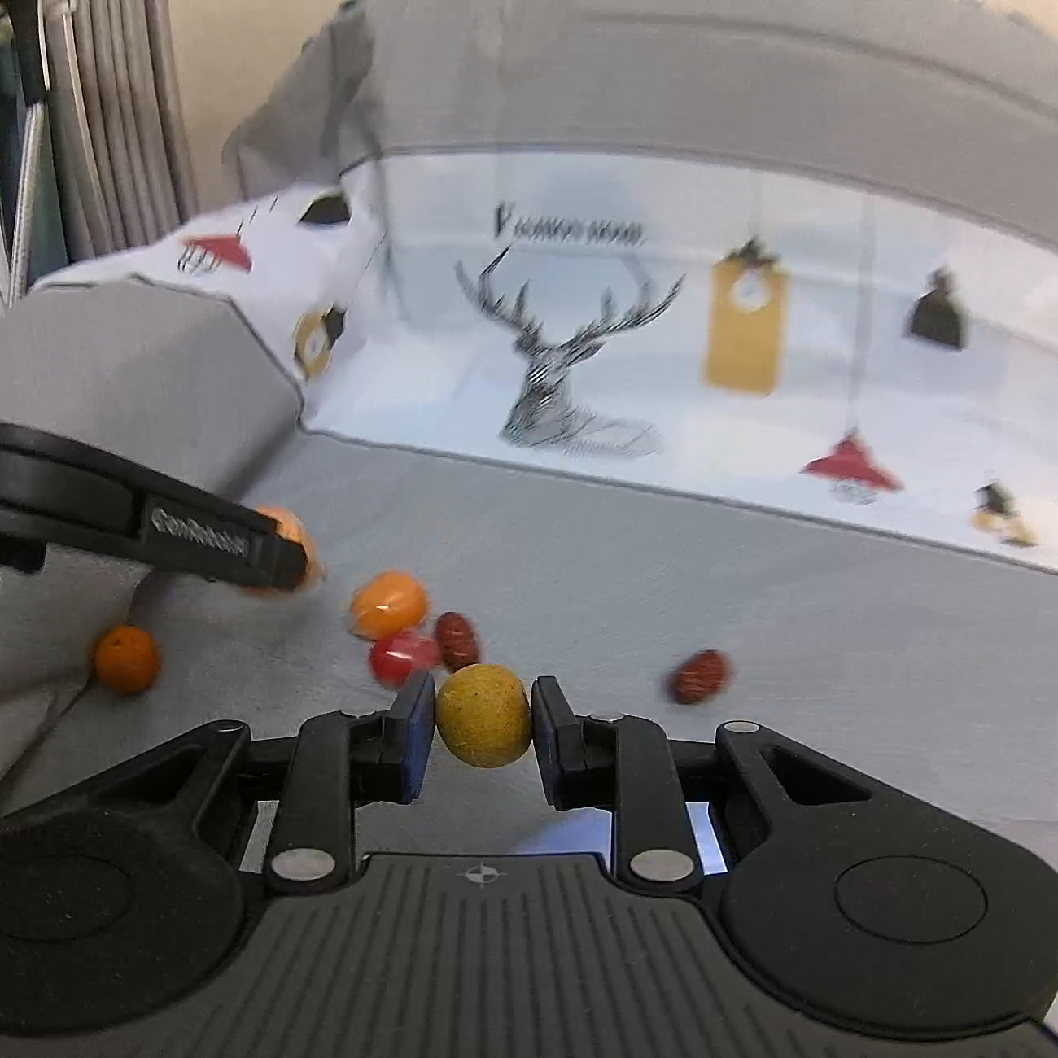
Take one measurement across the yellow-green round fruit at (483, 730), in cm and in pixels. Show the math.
Actual span ≈ 2.4 cm
Edges: (483, 664), (483, 767)
Span in the image = 767 - 664 = 103 px
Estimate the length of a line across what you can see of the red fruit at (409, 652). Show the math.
Actual span ≈ 3.4 cm
Edges: (373, 672), (433, 640)
Span in the image = sqrt((433 - 373)^2 + (672 - 640)^2) = 68 px
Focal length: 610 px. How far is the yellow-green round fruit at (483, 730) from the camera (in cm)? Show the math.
Distance = focal length * actual span / span in the image = 610 * 2.4 / 103 = 14.2 cm
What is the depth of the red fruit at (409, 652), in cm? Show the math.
Distance = focal length * actual span / span in the image = 610 * 3.4 / 68 = 30.5 cm
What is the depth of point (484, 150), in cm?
45.0
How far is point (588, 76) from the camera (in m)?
0.393
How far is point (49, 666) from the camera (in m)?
0.270
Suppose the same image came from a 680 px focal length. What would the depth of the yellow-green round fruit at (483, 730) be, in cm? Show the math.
Distance = focal length * actual span / span in the image = 680 * 2.4 / 103 = 15.8 cm
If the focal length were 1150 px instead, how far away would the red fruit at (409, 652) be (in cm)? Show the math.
Distance = focal length * actual span / span in the image = 1150 * 3.4 / 68 = 57.5 cm
